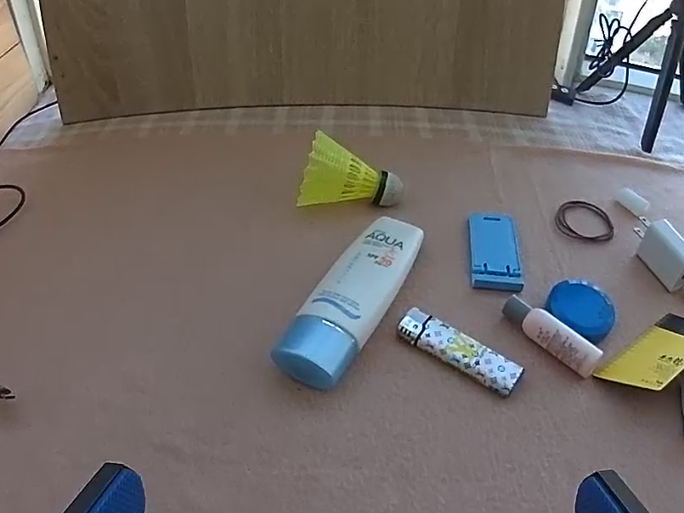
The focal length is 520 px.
1. If a gradient fades the image to black at its top edge, which of the sunscreen tube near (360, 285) or the yellow shuttlecock would be dimmed more?
(a) the sunscreen tube
(b) the yellow shuttlecock
(b) the yellow shuttlecock
2. Sorting by position in the frame with the lowest in the image listed first, which of the yellow shuttlecock or the patterned lighter comes first?
(a) the patterned lighter
(b) the yellow shuttlecock
(a) the patterned lighter
